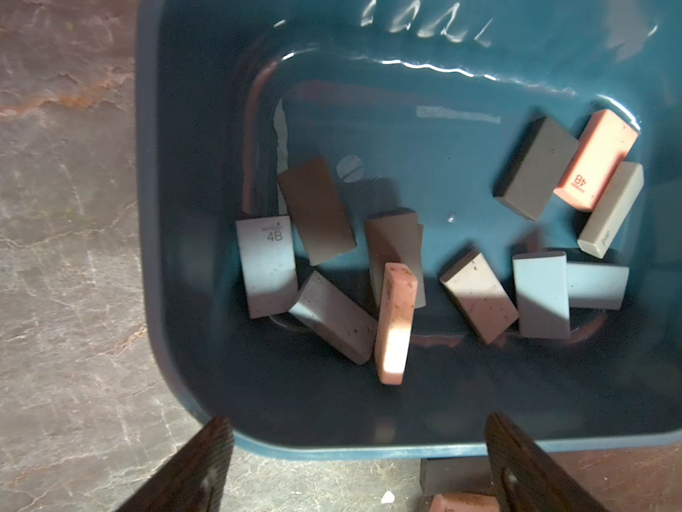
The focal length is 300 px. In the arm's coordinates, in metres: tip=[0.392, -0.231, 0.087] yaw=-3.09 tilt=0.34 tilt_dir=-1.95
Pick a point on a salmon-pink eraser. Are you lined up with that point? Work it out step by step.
Salmon-pink eraser: pixel (608, 138)
Spot straight below the gripper: (343, 355)
Gap right in the image ≈ 0.142 m
Gap up in the image ≈ 0.100 m
Image right, in the arm's axes = (cos(yaw), sin(yaw)) = (cos(-3.09), sin(-3.09)) = (-0.999, -0.052)
Image up, in the arm's axes = (-sin(yaw), cos(yaw)) = (0.052, -0.999)
Move = gap right * image right + gap up * image up = 0.142 * (-0.999, -0.052) + 0.100 * (0.052, -0.999) = (-0.137, -0.107) m
Goal = tip + move = (0.392, -0.231) + (-0.137, -0.107) = (0.255, -0.338) m
Distance to move = sqrt((-0.137)^2 + (-0.107)^2) = 0.174 m
Lined up (within 0.02 m)? 0.174 >= 0.02, so no
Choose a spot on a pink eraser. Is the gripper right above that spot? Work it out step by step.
Pink eraser: pixel (459, 510)
Spot straight below the gripper: (343, 355)
Gap right in the image ≈ 0.075 m
Gap up in the image ≈ -0.115 m
Image right, in the arm's axes = (cos(yaw), sin(yaw)) = (cos(-3.09), sin(-3.09)) = (-0.999, -0.052)
Image up, in the arm's axes = (-sin(yaw), cos(yaw)) = (0.052, -0.999)
Move = gap right * image right + gap up * image up = 0.075 * (-0.999, -0.052) + (-0.115) * (0.052, -0.999) = (-0.081, 0.111) m
Goal = tip + move = (0.392, -0.231) + (-0.081, 0.111) = (0.311, -0.120) m
Distance to move = sqrt((-0.081)^2 + 0.111^2) = 0.137 m
Lined up (within 0.02 m)? 0.137 >= 0.02, so no
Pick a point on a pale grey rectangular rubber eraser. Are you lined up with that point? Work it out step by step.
Pale grey rectangular rubber eraser: pixel (265, 242)
Spot straight below the gripper: (343, 355)
Gap right in the image ≈ -0.035 m
Gap up in the image ≈ 0.051 m
Image right, in the arm's axes = (cos(yaw), sin(yaw)) = (cos(-3.09), sin(-3.09)) = (-0.999, -0.052)
Image up, in the arm's axes = (-sin(yaw), cos(yaw)) = (0.052, -0.999)
Move = gap right * image right + gap up * image up = -0.035 * (-0.999, -0.052) + 0.051 * (0.052, -0.999) = (0.038, -0.049) m
Goal = tip + move = (0.392, -0.231) + (0.038, -0.049) = (0.430, -0.280) m
Distance to move = sqrt(0.038^2 + (-0.049)^2) = 0.062 m
Lined up (within 0.02 m)? 0.062 >= 0.02, so no
